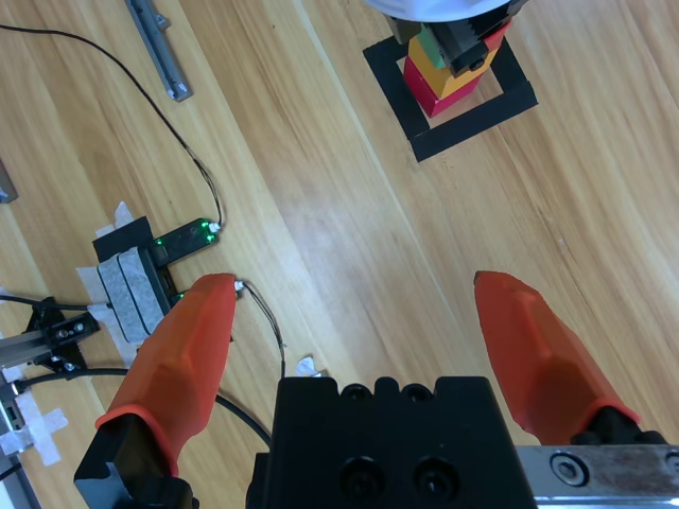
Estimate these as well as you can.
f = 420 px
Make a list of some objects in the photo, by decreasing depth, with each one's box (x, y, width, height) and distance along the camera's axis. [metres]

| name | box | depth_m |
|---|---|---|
| black square frame | [363, 37, 175, 125] | 0.323 |
| red block | [403, 57, 80, 61] | 0.311 |
| orange block | [408, 37, 90, 62] | 0.264 |
| red block | [484, 20, 27, 32] | 0.191 |

